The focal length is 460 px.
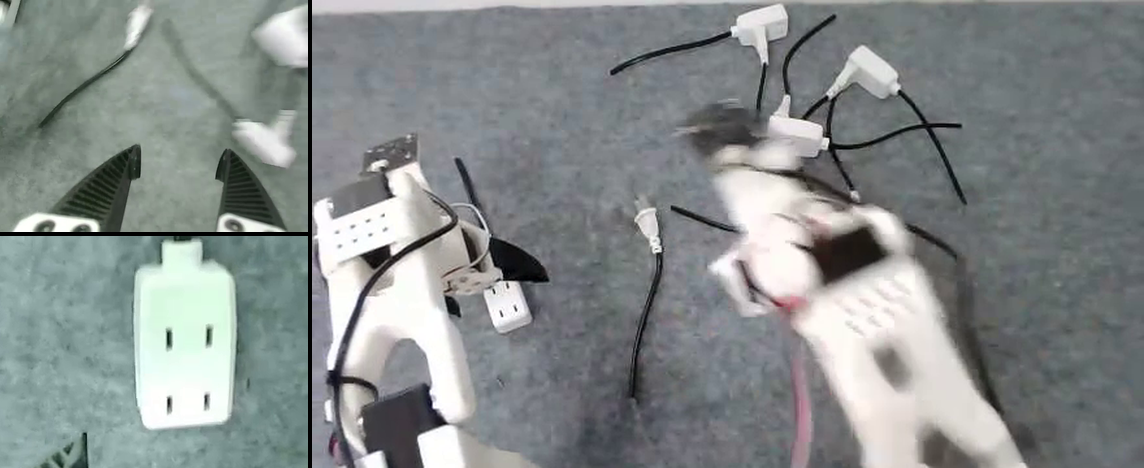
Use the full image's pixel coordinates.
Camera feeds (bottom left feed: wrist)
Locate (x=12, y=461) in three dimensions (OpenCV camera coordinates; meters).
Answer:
(-0.053, 0.041, 0.171)

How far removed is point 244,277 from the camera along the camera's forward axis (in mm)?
154

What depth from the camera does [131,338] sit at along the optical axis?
158mm

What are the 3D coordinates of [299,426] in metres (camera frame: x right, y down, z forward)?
(0.055, 0.028, 0.177)

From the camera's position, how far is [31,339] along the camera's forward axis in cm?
15.5

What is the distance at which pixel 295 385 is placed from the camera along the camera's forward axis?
17.0 centimetres

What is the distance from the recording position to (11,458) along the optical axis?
0.171m

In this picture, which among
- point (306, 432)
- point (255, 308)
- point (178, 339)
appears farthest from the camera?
point (306, 432)

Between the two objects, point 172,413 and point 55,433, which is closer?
point 172,413

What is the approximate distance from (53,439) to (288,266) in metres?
0.102

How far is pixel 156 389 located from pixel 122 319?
28mm

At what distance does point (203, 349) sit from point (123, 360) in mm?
33

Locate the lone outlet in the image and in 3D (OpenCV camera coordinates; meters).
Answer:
[184,339], at (0.009, -0.004, 0.138)

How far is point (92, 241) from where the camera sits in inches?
5.70

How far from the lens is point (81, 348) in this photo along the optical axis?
157 mm

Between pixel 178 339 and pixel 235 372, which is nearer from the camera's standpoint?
pixel 178 339

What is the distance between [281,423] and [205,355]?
0.180 feet

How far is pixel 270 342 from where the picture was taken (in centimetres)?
16.3
